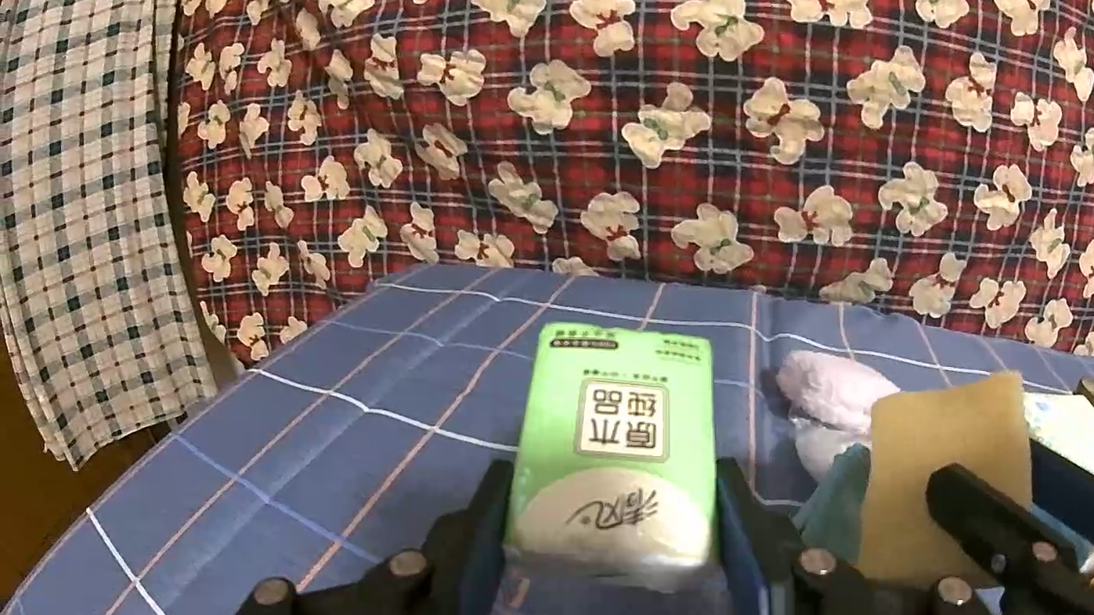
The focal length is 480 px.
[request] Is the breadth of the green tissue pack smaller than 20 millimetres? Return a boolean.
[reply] False
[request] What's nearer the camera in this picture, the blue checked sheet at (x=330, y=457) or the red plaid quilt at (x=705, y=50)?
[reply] The blue checked sheet.
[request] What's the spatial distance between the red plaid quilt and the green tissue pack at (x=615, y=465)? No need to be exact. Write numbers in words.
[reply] Three hundred sixty-seven millimetres.
